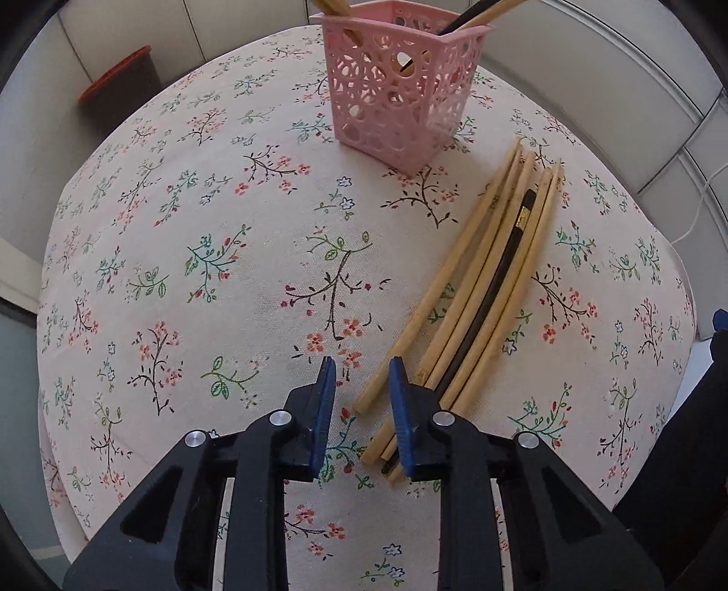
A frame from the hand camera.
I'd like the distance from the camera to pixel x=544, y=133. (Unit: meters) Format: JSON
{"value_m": 0.190}
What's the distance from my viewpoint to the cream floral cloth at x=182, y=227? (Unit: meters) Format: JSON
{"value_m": 0.159}
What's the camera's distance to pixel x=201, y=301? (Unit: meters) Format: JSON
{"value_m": 0.142}
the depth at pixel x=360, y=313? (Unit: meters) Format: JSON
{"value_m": 0.140}
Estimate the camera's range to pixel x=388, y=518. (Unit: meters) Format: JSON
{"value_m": 0.106}
